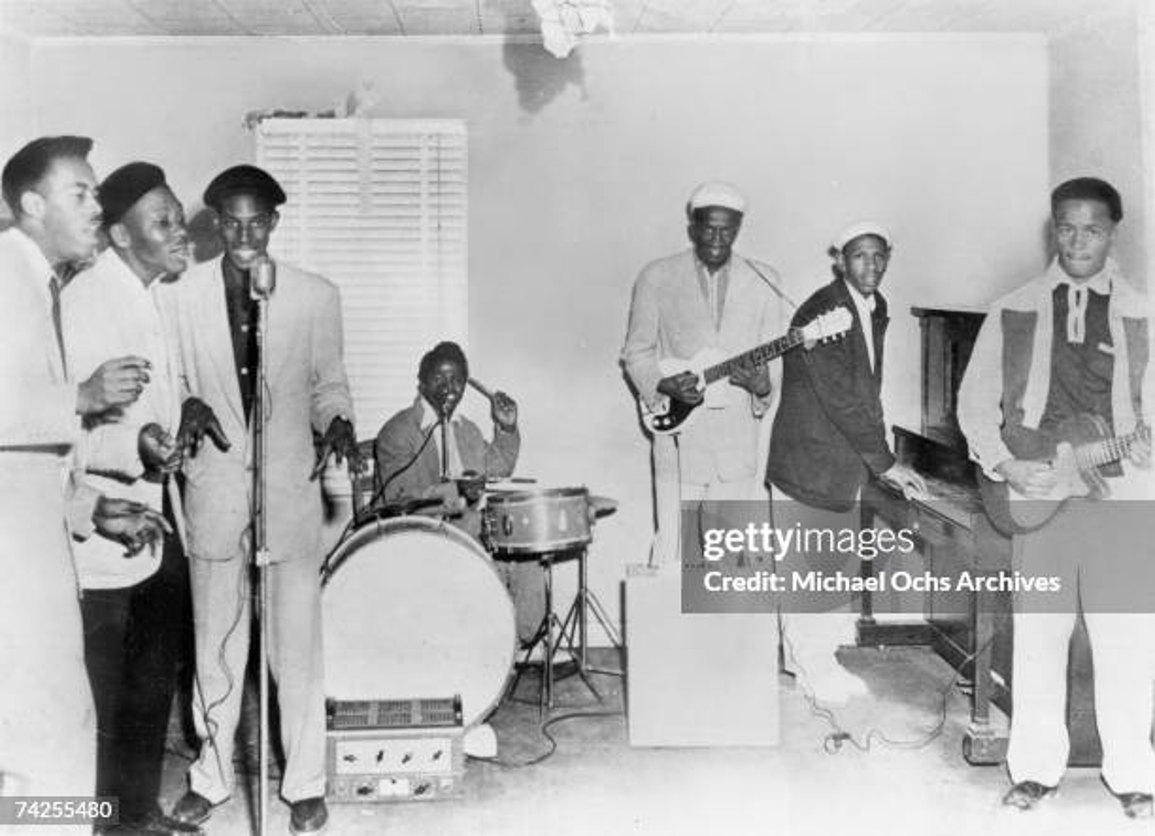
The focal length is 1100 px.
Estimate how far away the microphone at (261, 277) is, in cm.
332.6
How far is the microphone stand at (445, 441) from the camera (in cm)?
485.5
